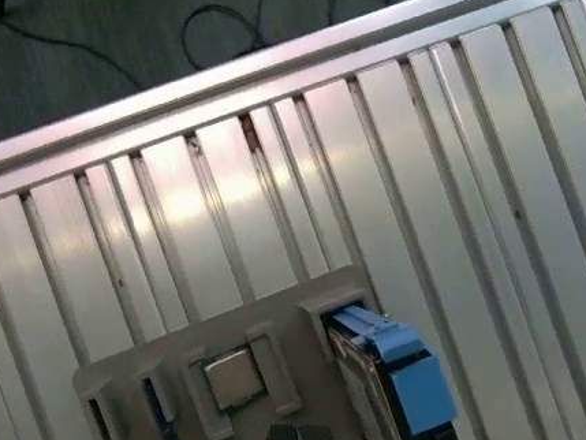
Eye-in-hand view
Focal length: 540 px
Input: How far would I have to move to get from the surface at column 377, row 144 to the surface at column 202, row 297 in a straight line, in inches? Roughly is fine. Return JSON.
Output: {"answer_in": 6}
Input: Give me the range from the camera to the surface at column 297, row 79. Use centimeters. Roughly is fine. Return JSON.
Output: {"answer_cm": 38}
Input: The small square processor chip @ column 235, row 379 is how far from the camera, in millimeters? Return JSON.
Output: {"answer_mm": 347}
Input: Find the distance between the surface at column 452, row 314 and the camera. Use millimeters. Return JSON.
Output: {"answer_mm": 382}
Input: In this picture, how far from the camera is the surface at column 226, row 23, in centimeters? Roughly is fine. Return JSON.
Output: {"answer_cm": 123}
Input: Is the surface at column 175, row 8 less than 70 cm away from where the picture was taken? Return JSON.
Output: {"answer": false}
